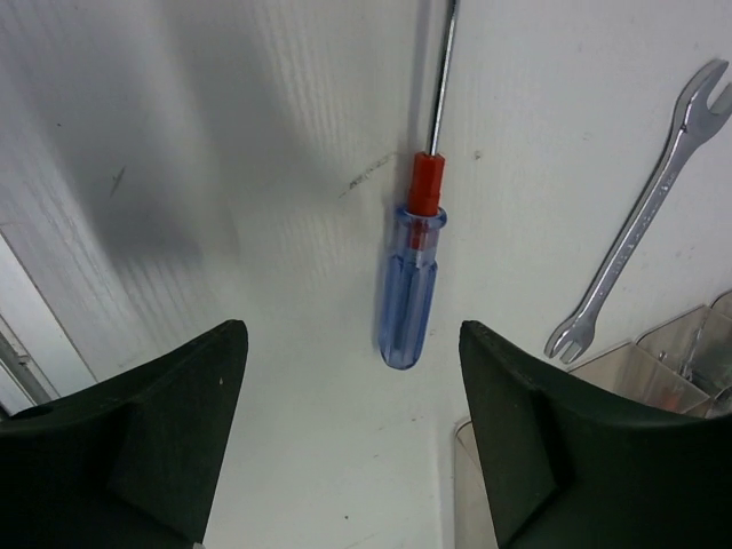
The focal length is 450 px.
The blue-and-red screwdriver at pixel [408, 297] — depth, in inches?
Somewhere near 7.6 inches.
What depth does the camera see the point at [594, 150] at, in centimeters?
Around 21.1 centimeters.
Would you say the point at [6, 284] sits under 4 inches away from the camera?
No
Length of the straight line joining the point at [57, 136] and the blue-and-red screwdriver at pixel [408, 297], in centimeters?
About 13.4 centimeters, straight-line.
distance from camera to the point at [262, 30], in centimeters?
Looks like 13.3 centimeters.
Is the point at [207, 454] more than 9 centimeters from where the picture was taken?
Yes
